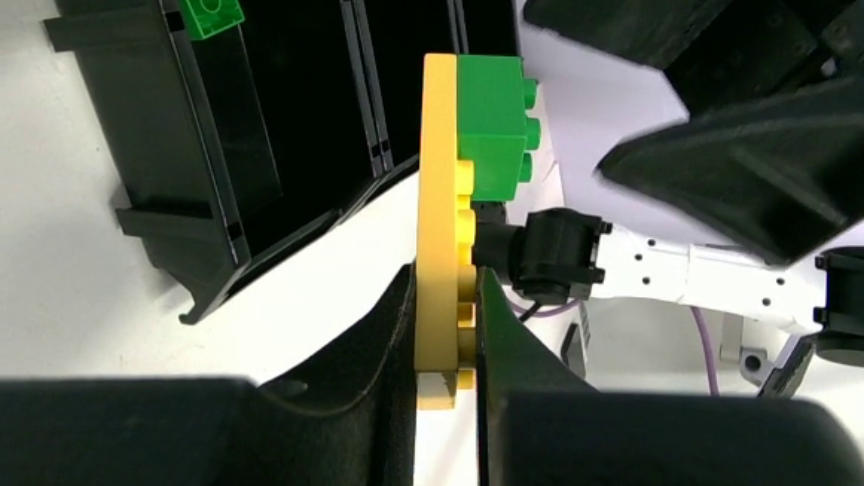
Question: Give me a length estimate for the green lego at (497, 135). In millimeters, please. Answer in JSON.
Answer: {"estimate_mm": 43}

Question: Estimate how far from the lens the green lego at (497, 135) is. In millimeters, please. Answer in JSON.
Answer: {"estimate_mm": 156}

